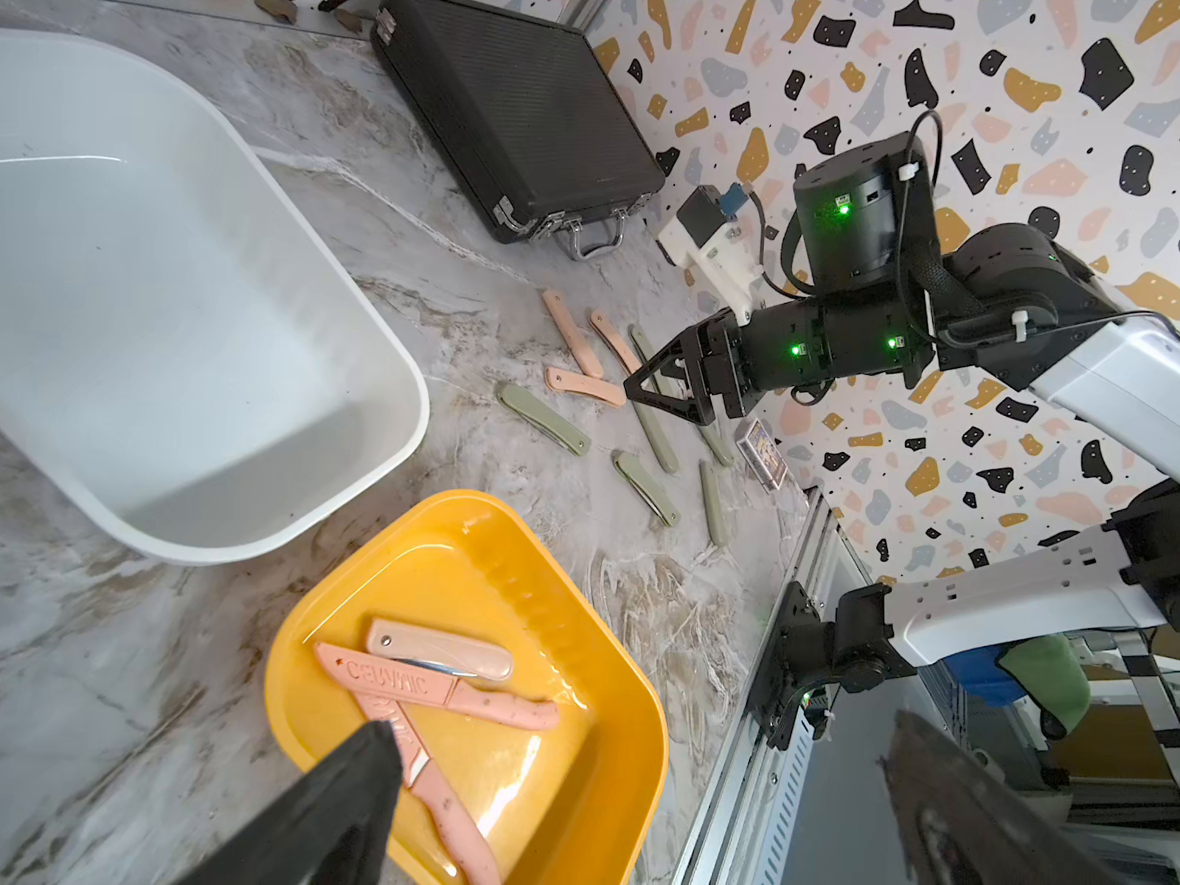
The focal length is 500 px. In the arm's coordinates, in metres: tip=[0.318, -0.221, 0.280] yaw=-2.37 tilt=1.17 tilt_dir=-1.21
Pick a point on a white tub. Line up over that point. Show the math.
White tub: at (167, 342)
Where the gripper would land: (302, 766)
Error right in the picture ≈ -0.127 m
Error up in the picture ≈ 0.191 m
Picture right, in the arm's axes = (cos(yaw), sin(yaw)) = (cos(-2.37), sin(-2.37)) = (-0.717, -0.697)
Picture up, in the arm's axes = (-sin(yaw), cos(yaw)) = (0.697, -0.717)
Move = error right · picture right + error up · picture up = -0.127 · (-0.717, -0.697) + 0.191 · (0.697, -0.717) = (0.224, -0.048) m
Target = tip + move = (0.318, -0.221) + (0.224, -0.048) = (0.542, -0.269) m
Length of the move = √(0.224² + (-0.048)²) = 0.229 m
Lined up to begin with (within 0.02 m)? 0.229 ≥ 0.02, so no
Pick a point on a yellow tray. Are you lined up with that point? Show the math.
Yellow tray: at (560, 790)
Where the gripper would land: (302, 766)
Error right in the picture ≈ 0.164 m
Error up in the picture ≈ -0.013 m
Picture right, in the arm's axes = (cos(yaw), sin(yaw)) = (cos(-2.37), sin(-2.37)) = (-0.717, -0.697)
Picture up, in the arm's axes = (-sin(yaw), cos(yaw)) = (0.697, -0.717)
Move = error right · picture right + error up · picture up = 0.164 · (-0.717, -0.697) + (-0.013) · (0.697, -0.717) = (-0.127, -0.105) m
Target = tip + move = (0.318, -0.221) + (-0.127, -0.105) = (0.191, -0.326) m
Length of the move = √((-0.127)² + (-0.105)²) = 0.165 m
Lined up (within 0.02 m)? 0.165 ≥ 0.02, so no
